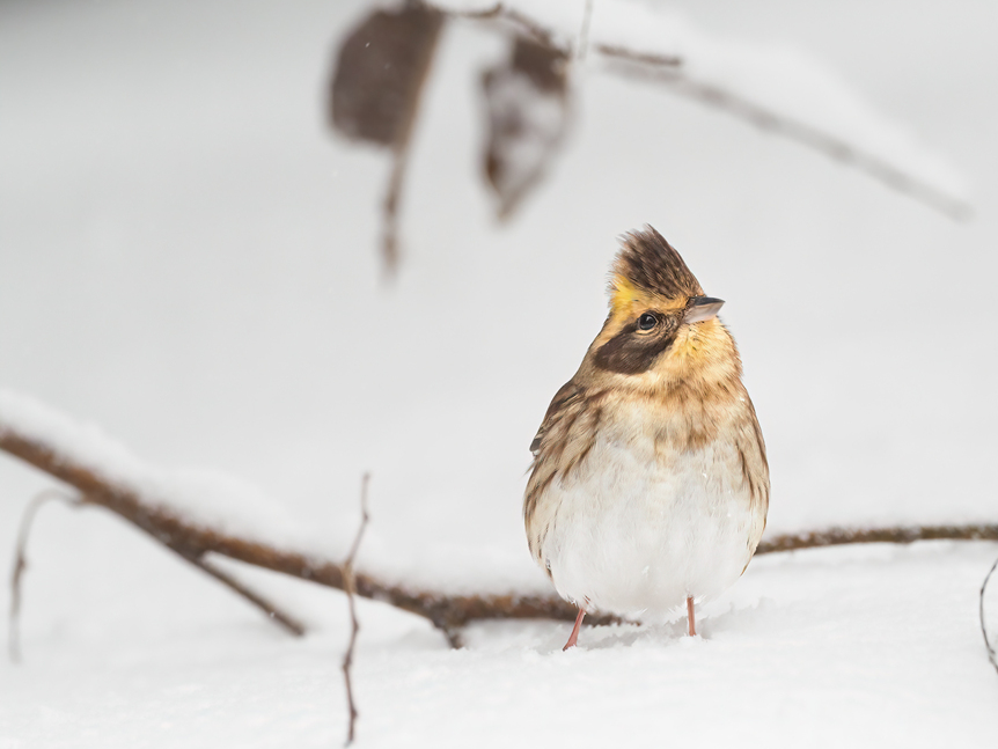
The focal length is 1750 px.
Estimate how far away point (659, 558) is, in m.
0.495
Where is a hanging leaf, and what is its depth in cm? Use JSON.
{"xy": [384, 93], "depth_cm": 50.9}
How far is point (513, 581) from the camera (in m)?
0.540
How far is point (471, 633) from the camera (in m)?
0.534
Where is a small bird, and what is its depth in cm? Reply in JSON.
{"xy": [651, 450], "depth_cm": 50.0}
